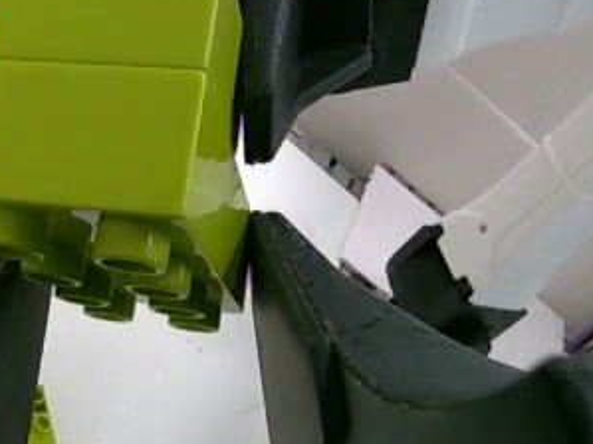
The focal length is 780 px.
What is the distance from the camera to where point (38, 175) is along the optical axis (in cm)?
9.3

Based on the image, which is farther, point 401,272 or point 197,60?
point 401,272

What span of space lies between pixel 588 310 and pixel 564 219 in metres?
0.452

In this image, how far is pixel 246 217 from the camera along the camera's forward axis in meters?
0.144

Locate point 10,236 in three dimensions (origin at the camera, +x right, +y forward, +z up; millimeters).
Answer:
(-36, 95, -2)

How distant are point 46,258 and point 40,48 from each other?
0.092ft

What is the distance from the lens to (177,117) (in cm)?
9.5

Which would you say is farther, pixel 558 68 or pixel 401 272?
pixel 558 68

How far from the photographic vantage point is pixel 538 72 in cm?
80.2

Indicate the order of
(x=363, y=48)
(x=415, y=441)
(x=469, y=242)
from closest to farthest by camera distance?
1. (x=415, y=441)
2. (x=363, y=48)
3. (x=469, y=242)

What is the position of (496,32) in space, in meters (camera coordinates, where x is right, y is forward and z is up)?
(0.082, 0.332, 0.079)

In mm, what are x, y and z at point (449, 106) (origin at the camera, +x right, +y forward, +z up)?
(158, 840, 123)

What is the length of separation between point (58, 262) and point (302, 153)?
0.712 metres

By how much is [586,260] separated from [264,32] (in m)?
0.821

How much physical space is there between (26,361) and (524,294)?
1.512 ft

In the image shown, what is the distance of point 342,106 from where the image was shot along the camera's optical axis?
0.863 metres

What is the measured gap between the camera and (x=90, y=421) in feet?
1.499

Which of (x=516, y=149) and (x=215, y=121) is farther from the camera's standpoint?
(x=516, y=149)

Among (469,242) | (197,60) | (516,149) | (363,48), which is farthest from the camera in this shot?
(516,149)

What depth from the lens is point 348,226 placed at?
77.9cm

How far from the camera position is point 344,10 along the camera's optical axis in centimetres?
17.9

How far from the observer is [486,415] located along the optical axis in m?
0.043
